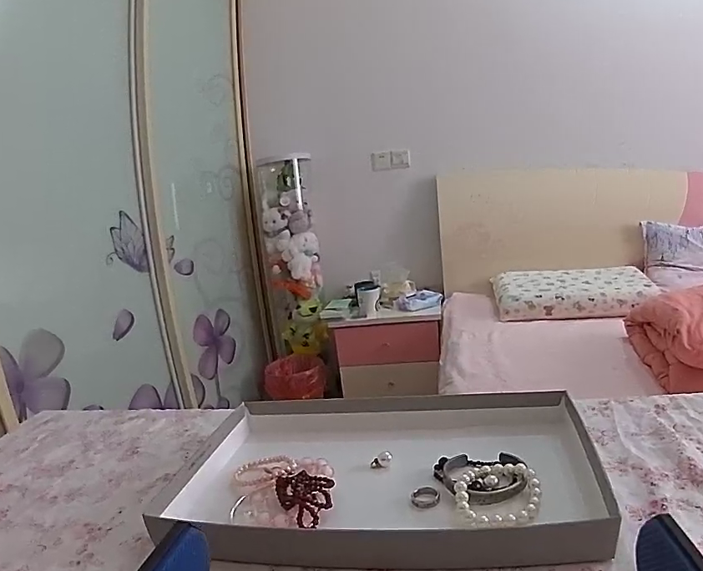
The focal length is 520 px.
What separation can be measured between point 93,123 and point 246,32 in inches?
50.16

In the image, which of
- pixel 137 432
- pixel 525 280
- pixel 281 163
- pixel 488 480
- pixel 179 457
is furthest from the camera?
pixel 281 163

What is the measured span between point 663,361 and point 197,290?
63.89 inches

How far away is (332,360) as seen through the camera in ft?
7.566

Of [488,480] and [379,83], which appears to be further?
[379,83]

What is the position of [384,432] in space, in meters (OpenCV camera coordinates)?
(0.031, 0.140, 0.482)

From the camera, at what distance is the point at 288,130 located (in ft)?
7.907

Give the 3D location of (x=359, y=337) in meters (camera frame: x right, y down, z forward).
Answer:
(0.033, 0.215, 2.132)

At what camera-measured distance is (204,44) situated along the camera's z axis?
6.667 feet

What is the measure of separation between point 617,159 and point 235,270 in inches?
71.42

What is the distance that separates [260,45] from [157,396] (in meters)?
1.733

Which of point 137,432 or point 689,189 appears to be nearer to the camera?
point 137,432

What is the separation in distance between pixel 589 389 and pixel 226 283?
153.6 centimetres

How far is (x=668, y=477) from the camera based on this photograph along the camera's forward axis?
32.6 centimetres

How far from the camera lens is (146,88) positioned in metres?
1.581

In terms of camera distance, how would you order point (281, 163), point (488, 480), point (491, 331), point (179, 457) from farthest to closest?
point (281, 163)
point (491, 331)
point (179, 457)
point (488, 480)

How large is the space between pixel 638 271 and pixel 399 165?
116.5cm

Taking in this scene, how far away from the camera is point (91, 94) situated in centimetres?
136.2

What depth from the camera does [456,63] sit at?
2.209 metres

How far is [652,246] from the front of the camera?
6.520 feet

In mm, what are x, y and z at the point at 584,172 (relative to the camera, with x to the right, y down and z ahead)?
(1018, -542, 2114)

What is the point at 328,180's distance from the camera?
2414mm

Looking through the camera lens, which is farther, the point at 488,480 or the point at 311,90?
the point at 311,90
